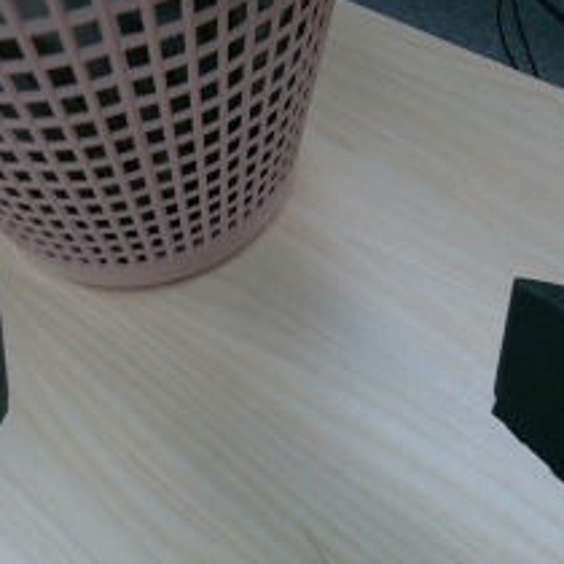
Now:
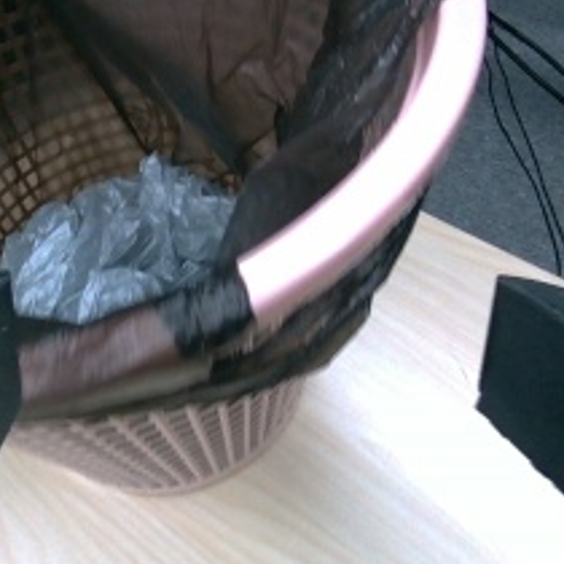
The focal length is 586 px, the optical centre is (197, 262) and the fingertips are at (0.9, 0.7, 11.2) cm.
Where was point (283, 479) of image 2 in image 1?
[264, 278]
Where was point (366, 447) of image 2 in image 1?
[353, 247]
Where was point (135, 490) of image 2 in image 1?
[100, 282]
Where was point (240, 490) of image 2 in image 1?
[217, 288]
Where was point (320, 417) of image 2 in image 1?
[304, 219]
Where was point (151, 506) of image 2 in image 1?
[116, 301]
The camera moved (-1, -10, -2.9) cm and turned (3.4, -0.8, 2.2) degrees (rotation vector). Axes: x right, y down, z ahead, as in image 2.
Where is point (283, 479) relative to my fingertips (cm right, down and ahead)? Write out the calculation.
Match in image 1: (264, 278)
Lens distortion: small
Corrected for the turn = (264, 278) rotated by (-3.4, 0.8, -2.2) degrees = (274, 310)
Parallax in y = 310 - 479 = -169 px
Pixels from centre = 310 - 262 = 48 px
Depth = (focal length * move down - pixels from centre * move ahead) / parallax = (586 * (-10) - 48 * (-2.9)) / (-169) = (-5860 - (-139.2)) / (-169) = -5720.8 / (-169) = 33.9 cm
Right of the camera = (x - centre x) * depth / focal length = (283 - 197) * 33.9 / 586 = 5.0 cm
Down from the camera = (y - centre y) * depth / focal length = (479 - 262) * 33.9 / 586 = 12.6 cm
From the fingertips = (right, down, depth) - fingertips = (5.0, 12.6, 33.9) - (0.9, 0.7, 11.2) = (4.1, 11.9, 22.7) cm
Between the fingers? no
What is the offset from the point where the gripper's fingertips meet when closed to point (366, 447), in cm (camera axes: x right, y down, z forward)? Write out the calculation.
Match in image 1: (353, 247)
Lens distortion: small
Corrected for the turn = (353, 247) rotated by (-3.4, 0.8, -2.2) degrees = (362, 276)
Parallax in y = 276 - 447 = -171 px
Pixels from centre = 276 - 262 = 14 px
Depth = (focal length * move down - pixels from centre * move ahead) / parallax = (586 * (-10) - 14 * (-2.9)) / (-171) = (-5860 - (-40.6)) / (-171) = -5819.4 / (-171) = 34.0 cm
Right of the camera = (x - centre x) * depth / focal length = (366 - 197) * 34.0 / 586 = 9.8 cm
Down from the camera = (y - centre y) * depth / focal length = (447 - 262) * 34.0 / 586 = 10.7 cm
From the fingertips = (right, down, depth) - fingertips = (9.8, 10.7, 34.0) - (0.9, 0.7, 11.2) = (8.9, 10.0, 22.8) cm
Between the fingers? no
